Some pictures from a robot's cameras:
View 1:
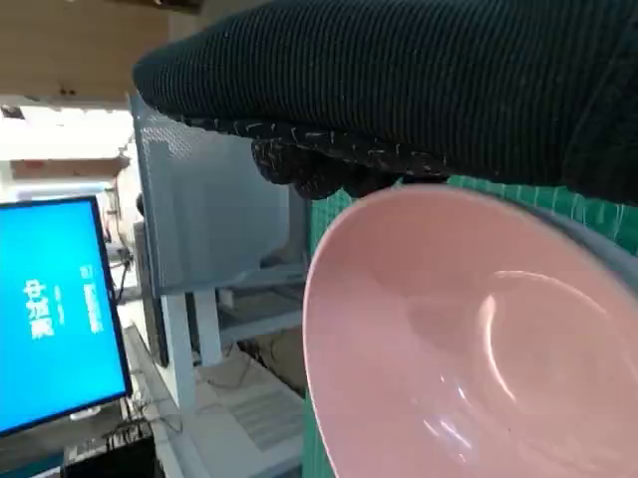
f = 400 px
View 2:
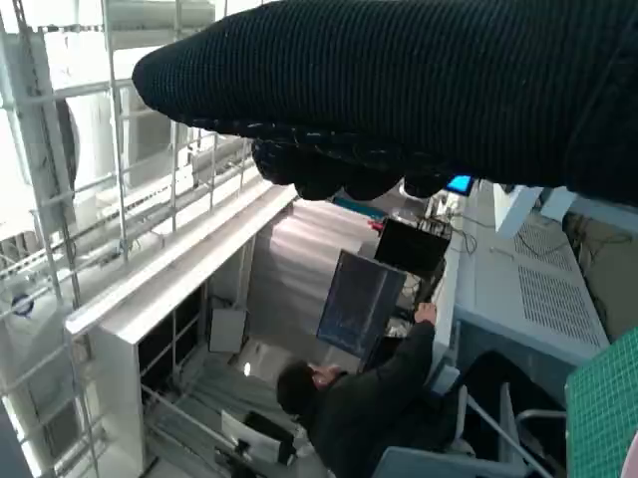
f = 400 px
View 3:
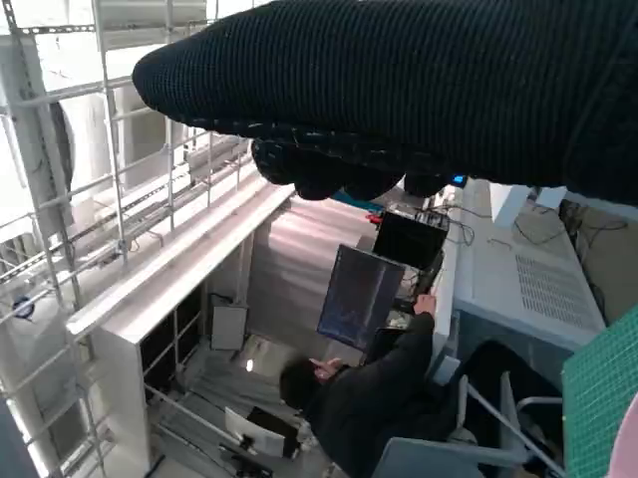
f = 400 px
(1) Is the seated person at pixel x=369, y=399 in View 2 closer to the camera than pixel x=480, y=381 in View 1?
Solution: no
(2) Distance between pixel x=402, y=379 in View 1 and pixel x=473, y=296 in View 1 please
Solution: 4.3 cm
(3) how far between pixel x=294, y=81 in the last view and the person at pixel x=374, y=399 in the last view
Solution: 128.0 cm
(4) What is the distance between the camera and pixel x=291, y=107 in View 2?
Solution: 6.8 cm
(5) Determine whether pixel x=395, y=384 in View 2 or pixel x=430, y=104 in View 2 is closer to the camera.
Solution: pixel x=430, y=104 in View 2
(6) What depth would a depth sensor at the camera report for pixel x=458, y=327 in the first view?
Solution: 14.1 cm
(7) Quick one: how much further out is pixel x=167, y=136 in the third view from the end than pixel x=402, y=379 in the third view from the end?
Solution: 66.1 cm
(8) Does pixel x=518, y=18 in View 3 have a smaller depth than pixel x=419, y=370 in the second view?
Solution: yes
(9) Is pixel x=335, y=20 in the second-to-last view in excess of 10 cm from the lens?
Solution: no
